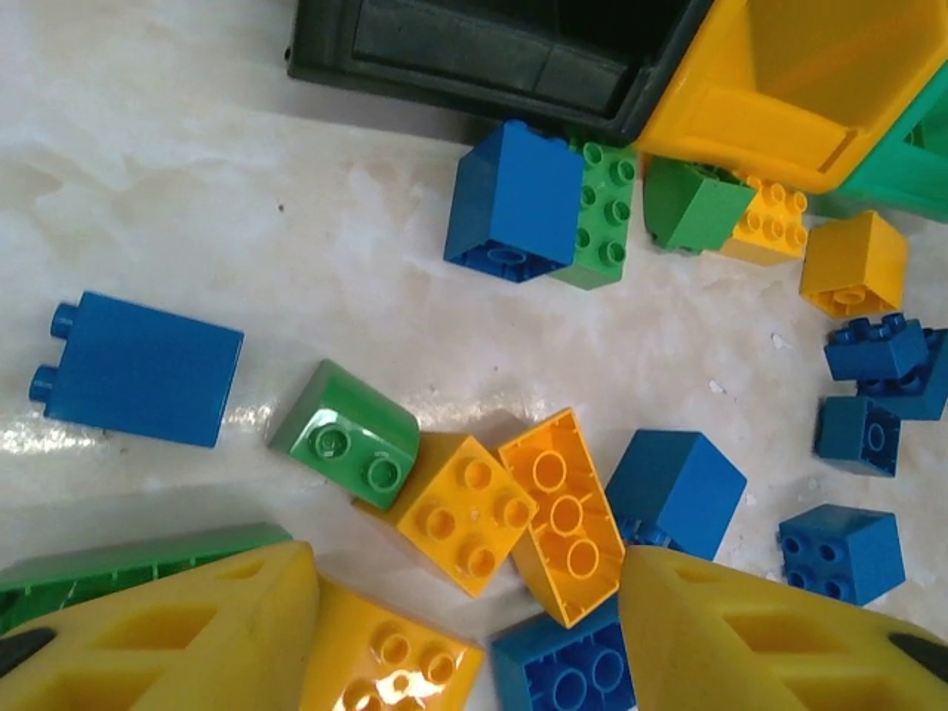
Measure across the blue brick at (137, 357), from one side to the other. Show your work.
Actual size ~ 3.1 cm
Opposite edges: (119, 429), (151, 308)
Size in the image = sqrt((151 - 119)**2 + (429 - 308)**2) = 125 px
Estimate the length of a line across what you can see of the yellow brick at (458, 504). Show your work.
Actual size ~ 3.4 cm
Opposite edges: (412, 469), (511, 546)
Size in the image = sqrt((511 - 412)**2 + (546 - 469)**2) = 125 px
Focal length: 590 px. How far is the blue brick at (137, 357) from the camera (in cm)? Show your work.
Depth = focal length * actual size / size in the image = 590 * 3.1 / 125 = 14.6 cm
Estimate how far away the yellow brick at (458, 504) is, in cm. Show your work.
Depth = focal length * actual size / size in the image = 590 * 3.4 / 125 = 16.0 cm
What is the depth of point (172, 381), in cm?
14.6
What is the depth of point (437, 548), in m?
0.150
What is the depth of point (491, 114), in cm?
18.5
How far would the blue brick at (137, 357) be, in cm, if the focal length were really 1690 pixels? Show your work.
Depth = focal length * actual size / size in the image = 1690 * 3.1 / 125 = 41.9 cm
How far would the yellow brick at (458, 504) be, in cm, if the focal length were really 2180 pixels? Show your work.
Depth = focal length * actual size / size in the image = 2180 * 3.4 / 125 = 59.3 cm
